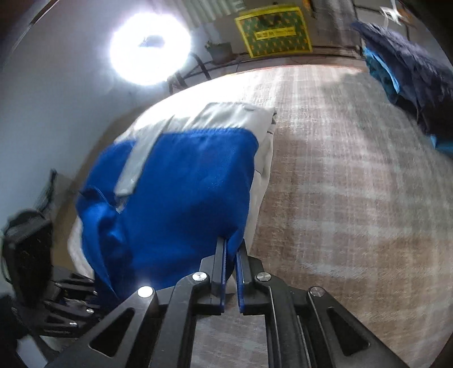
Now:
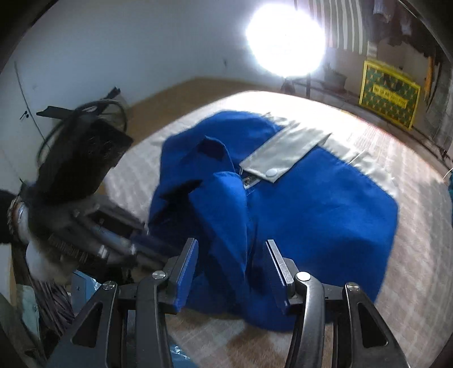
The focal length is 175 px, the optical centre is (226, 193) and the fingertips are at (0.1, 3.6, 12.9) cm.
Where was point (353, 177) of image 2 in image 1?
[189, 141]
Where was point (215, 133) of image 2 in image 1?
[97, 178]
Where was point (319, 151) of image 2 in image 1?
[163, 138]
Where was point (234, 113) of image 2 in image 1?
[107, 152]
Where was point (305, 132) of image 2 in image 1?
[152, 130]
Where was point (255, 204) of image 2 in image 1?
[127, 218]
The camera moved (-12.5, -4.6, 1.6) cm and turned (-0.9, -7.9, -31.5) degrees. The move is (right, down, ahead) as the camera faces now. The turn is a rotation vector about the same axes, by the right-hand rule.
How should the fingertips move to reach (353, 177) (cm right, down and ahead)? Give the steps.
Match in image 1: (189, 141)
Lens distortion: too large to triangulate
Depth ≈ 15.7 cm
Right of the camera ≈ 14.2 cm
Down from the camera ≈ -1.8 cm
From the fingertips = (right, down, depth) - fingertips = (14.2, -1.8, 15.7) - (0.1, 3.6, 12.9) = (14.1, -5.4, 2.8) cm
Would closing now pinch that exact spot? no
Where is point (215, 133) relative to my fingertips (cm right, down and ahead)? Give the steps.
Match in image 1: (97, 178)
Lens distortion: too large to triangulate
Depth ≈ 25.3 cm
Right of the camera ≈ -1.7 cm
Down from the camera ≈ -9.0 cm
From the fingertips = (right, down, depth) - fingertips = (-1.7, -9.0, 25.3) - (0.1, 3.6, 12.9) = (-1.8, -12.6, 12.4) cm
Would closing now pinch that exact spot? no
